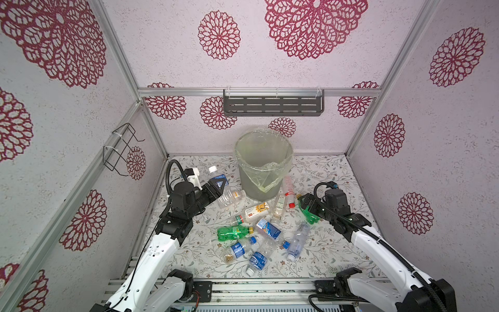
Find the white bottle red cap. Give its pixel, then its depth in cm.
(287, 184), 102.0 cm
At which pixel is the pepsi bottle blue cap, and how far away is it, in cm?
(237, 250), 80.5 cm
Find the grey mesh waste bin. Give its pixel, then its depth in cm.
(264, 162), 80.9 cm
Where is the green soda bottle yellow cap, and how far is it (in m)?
(237, 232), 0.856 m
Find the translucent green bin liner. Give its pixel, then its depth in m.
(259, 152), 0.972 m
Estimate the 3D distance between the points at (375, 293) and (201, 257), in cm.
63.4
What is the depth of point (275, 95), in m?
0.949
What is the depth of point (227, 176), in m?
1.126
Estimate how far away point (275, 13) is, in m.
0.729
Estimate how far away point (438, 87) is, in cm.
68.9
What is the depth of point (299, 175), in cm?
113.3
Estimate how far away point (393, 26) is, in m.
0.762
